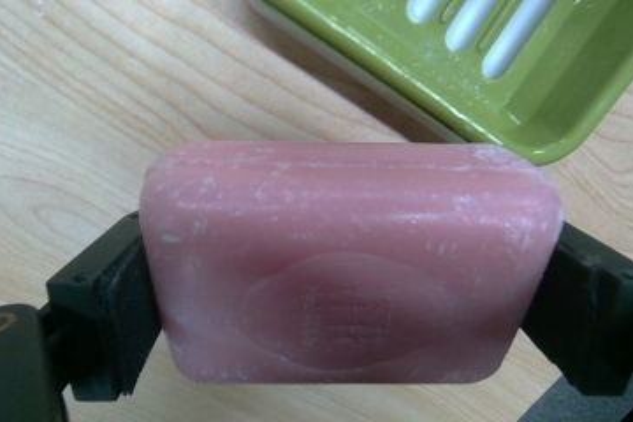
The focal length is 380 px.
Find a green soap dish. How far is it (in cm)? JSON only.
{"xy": [510, 71], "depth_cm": 14.1}
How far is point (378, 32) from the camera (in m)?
0.132
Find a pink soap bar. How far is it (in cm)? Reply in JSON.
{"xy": [347, 257], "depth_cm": 6.3}
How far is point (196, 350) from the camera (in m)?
0.076
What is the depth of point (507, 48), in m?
0.138
